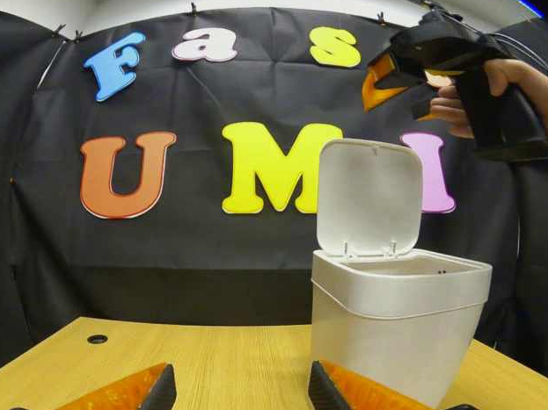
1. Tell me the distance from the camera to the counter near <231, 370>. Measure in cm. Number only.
41.1
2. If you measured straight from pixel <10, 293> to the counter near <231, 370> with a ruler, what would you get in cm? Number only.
71.9
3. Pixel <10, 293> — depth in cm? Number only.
51.8
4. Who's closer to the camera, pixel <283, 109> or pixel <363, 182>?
pixel <363, 182>
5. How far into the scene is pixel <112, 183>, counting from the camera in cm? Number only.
66.9
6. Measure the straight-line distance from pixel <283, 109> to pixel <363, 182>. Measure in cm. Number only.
47.0
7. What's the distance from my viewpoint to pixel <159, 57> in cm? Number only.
76.1
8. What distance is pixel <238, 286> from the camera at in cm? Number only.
66.9
